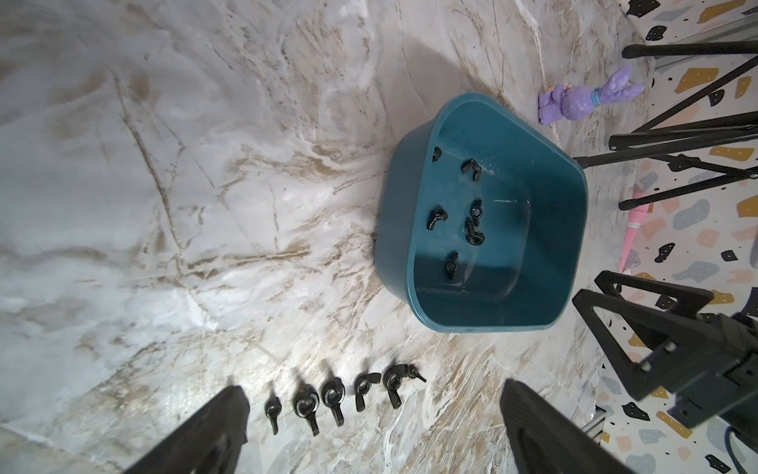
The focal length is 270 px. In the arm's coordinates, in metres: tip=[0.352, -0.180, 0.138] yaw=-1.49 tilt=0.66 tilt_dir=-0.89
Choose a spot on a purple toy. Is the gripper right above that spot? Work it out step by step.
Purple toy: pixel (575, 103)
Spot straight below the gripper: (285, 302)
Gap right in the image ~ 0.307 m
Gap up in the image ~ 0.175 m
Image right, in the arm's axes = (cos(yaw), sin(yaw)) = (cos(-1.49), sin(-1.49)) = (0.081, -0.997)
Image up, in the arm's axes = (-sin(yaw), cos(yaw)) = (0.997, 0.081)
Move = gap right * image right + gap up * image up = 0.307 * (0.081, -0.997) + 0.175 * (0.997, 0.081) = (0.199, -0.292) m
Target = tip + move = (0.352, -0.180) + (0.199, -0.292) = (0.551, -0.472) m
Distance to move = sqrt(0.199**2 + (-0.292)**2) = 0.353 m
Lined up (within 0.02 m)? 0.353 >= 0.02, so no
